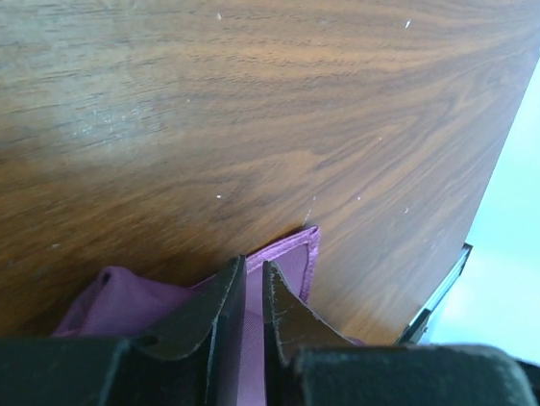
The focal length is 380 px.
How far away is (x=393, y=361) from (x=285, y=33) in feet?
0.389

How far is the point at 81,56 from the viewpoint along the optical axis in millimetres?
83

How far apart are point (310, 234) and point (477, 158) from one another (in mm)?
358

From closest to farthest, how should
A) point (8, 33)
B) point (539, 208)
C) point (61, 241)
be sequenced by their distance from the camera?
1. point (8, 33)
2. point (61, 241)
3. point (539, 208)

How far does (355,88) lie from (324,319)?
0.170 m

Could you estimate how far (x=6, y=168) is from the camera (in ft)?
0.265

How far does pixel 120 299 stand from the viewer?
0.334 feet

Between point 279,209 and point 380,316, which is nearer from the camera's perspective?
point 279,209

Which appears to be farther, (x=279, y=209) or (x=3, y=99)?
(x=279, y=209)

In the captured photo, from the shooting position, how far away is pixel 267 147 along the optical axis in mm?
144

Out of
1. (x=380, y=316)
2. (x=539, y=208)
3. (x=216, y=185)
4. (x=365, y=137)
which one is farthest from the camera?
(x=539, y=208)

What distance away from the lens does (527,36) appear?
392 mm

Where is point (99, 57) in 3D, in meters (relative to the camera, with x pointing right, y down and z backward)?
(-0.039, -0.033, -0.086)

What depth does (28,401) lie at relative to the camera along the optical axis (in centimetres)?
3.0

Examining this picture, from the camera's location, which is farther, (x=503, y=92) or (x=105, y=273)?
(x=503, y=92)

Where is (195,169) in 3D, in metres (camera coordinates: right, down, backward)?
(-0.024, -0.011, -0.121)

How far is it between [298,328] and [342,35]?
0.120m

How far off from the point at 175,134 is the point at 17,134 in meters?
0.040

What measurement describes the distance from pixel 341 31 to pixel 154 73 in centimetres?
8.6

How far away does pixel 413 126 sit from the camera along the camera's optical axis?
0.250 metres

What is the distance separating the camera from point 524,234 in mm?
649

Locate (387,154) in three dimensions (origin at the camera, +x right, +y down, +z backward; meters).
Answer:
(0.074, -0.031, -0.235)

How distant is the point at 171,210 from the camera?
12.1 cm
